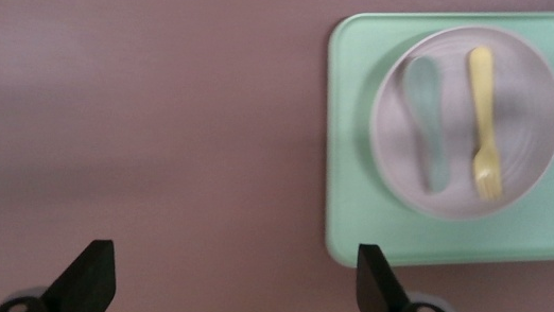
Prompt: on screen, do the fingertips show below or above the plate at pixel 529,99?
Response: The fingertips appear below the plate at pixel 529,99 in the image.

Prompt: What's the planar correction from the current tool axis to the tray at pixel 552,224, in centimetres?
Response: To line the gripper up with the tray at pixel 552,224 in its own frame, it should move 32.8 cm to the right and 8.6 cm down.

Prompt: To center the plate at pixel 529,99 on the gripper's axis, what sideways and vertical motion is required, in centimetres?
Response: You'd move 28.5 cm to the right and 5.2 cm up.

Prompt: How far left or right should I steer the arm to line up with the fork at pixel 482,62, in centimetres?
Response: Roughly 23.2 cm to the right.

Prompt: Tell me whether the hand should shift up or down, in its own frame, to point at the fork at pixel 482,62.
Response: In the tool frame, pointing straight at the fork at pixel 482,62 requires the gripper to move up.

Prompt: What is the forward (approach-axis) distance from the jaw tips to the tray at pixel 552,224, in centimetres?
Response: Estimated 27.6 cm.

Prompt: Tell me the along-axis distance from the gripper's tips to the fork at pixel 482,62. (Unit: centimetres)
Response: Roughly 25.8 cm ahead of the tips.

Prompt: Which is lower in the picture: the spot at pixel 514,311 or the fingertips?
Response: In the picture, the spot at pixel 514,311 appears lower than the fingertips.

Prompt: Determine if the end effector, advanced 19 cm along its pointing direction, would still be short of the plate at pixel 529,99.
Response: yes

